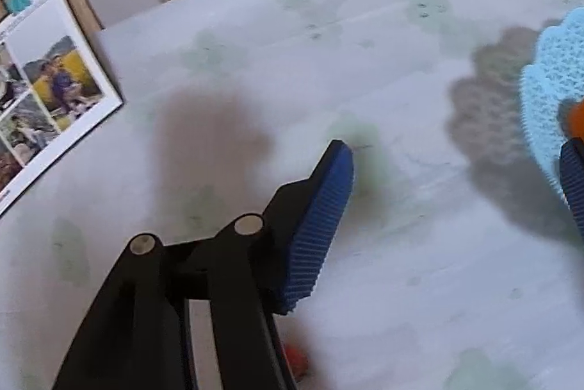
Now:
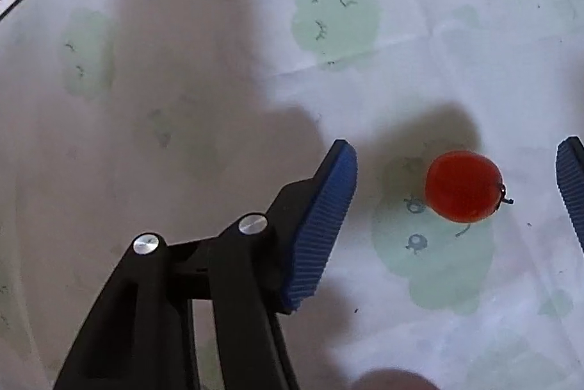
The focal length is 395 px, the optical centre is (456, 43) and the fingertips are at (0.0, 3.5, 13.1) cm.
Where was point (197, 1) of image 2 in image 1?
[132, 219]
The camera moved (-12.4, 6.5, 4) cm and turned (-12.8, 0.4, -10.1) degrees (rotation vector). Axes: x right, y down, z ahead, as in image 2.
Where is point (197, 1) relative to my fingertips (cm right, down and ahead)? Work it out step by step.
Match in image 1: (132, 219)
Lens distortion: too large to triangulate
Depth by eye ≈ 17.5 cm
Right of the camera ≈ -13.7 cm
Down from the camera ≈ -2.2 cm
From the fingertips = (right, down, depth) - fingertips = (-13.7, -2.2, 17.5) - (0.0, 3.5, 13.1) = (-13.7, -5.7, 4.4) cm
Between the fingers? no
